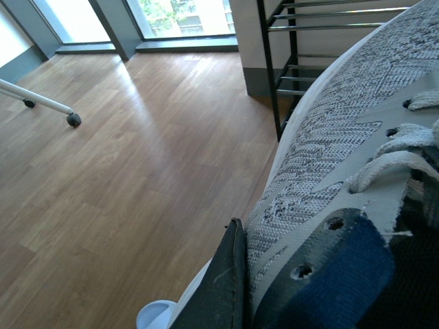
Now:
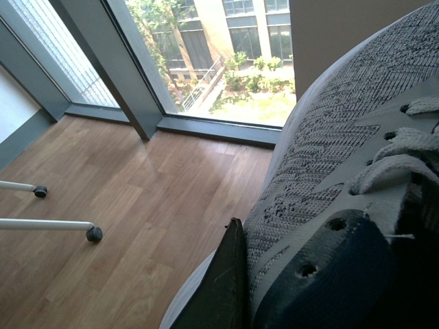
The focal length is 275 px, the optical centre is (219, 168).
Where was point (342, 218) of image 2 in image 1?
on the gripper
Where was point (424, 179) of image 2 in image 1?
on the gripper
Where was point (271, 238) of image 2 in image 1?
on the gripper
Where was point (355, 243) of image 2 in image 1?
on the gripper
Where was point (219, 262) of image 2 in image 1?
on the gripper
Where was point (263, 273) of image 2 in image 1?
on the gripper
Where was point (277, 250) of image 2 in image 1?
on the gripper
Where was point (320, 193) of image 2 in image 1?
on the gripper
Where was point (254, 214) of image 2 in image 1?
on the gripper
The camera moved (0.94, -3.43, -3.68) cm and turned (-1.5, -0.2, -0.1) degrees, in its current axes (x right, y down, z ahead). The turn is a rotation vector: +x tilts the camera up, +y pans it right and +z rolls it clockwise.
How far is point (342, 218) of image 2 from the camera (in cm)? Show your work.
Match in image 1: it moves with the camera, so can't triangulate
Estimated depth ≈ 6.5 cm
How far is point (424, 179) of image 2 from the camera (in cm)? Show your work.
Match in image 1: it moves with the camera, so can't triangulate
Estimated depth ≈ 6.5 cm
